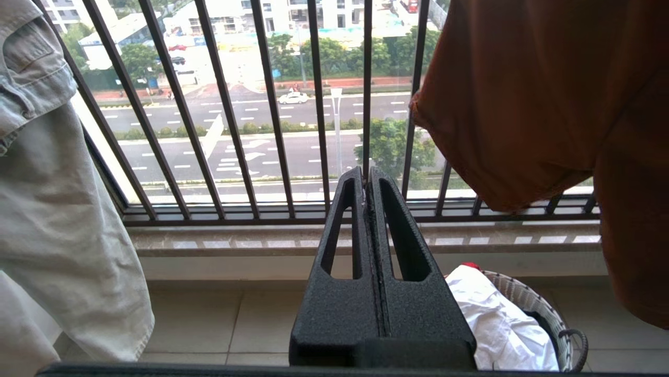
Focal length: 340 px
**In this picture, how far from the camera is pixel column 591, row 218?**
37.8 in

